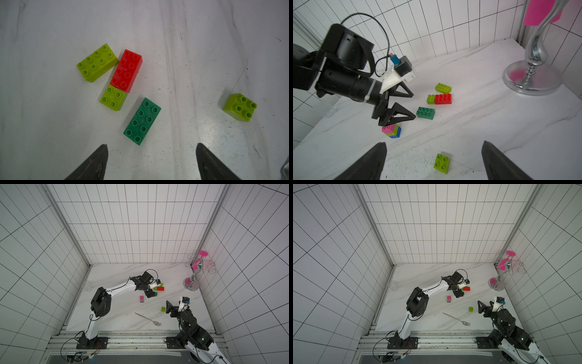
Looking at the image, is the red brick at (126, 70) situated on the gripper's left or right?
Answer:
Left.
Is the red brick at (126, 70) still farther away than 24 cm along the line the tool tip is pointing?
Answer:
No.
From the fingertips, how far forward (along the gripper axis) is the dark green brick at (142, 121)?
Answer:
5.5 cm.
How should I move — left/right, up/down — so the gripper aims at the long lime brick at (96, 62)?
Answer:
Left 8.8 cm, then up 5.1 cm.
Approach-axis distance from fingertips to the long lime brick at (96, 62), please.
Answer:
10.8 cm.
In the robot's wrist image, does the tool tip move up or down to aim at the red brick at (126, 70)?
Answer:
Up.
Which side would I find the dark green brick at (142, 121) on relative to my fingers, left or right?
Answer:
Left.
